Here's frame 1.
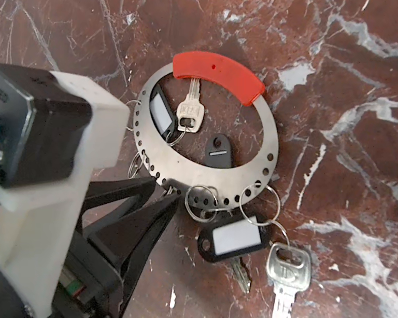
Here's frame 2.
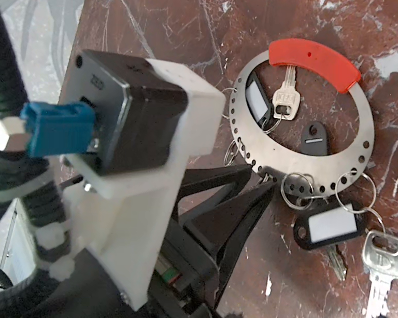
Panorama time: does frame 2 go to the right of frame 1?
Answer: No.
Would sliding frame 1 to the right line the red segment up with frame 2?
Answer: Yes.
